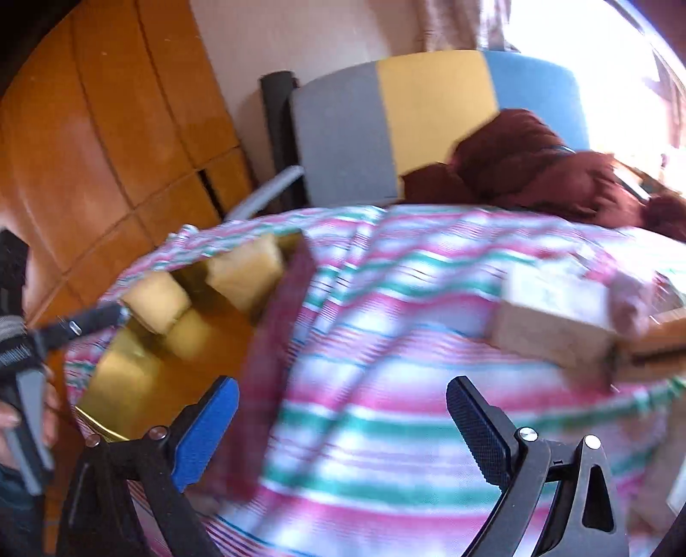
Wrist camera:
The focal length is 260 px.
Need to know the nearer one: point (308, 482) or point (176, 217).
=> Point (308, 482) is nearer.
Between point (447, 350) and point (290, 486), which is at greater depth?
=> The farther one is point (447, 350).
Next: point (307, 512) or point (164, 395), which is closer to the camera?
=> It's point (307, 512).
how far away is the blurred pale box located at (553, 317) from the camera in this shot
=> Depth: 13.7 cm.
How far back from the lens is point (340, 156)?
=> 86.4 cm.
